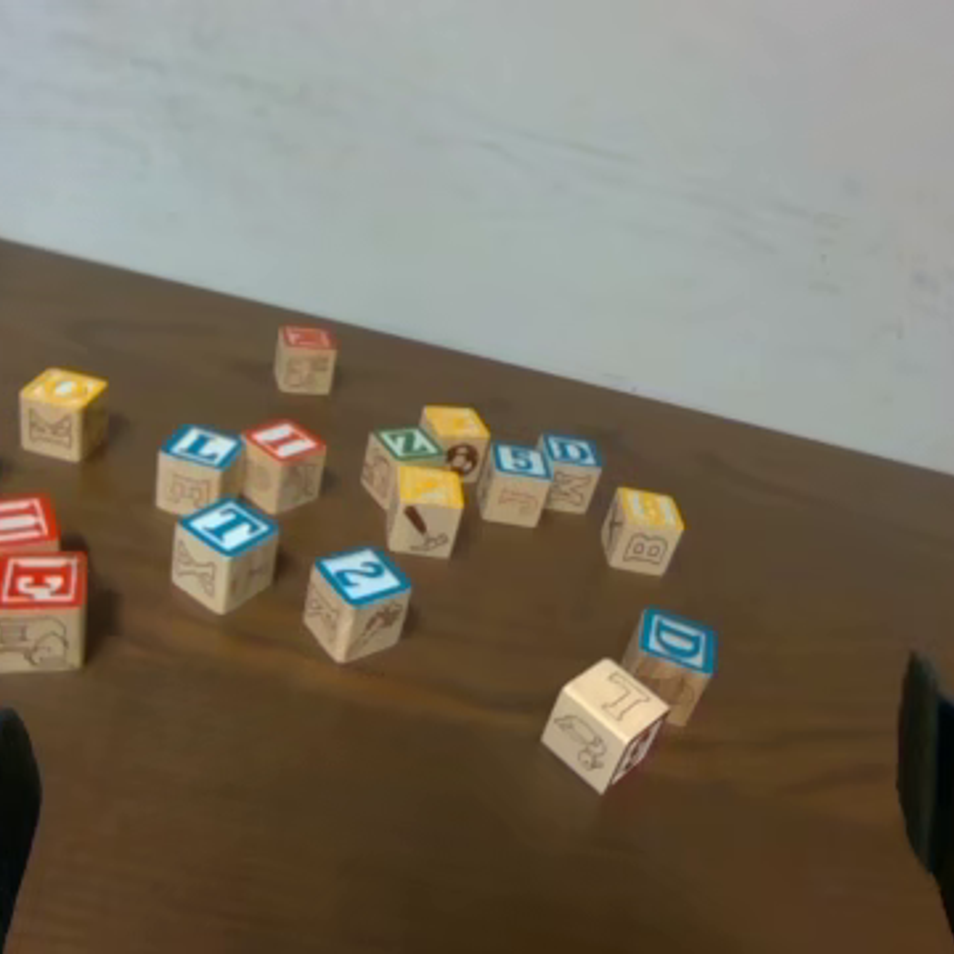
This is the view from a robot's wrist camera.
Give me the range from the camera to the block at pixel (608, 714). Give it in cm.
30.7 cm

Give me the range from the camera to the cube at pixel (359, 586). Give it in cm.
33.3 cm

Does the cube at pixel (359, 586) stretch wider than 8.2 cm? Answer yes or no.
no

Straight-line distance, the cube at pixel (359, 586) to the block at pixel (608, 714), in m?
0.104 m

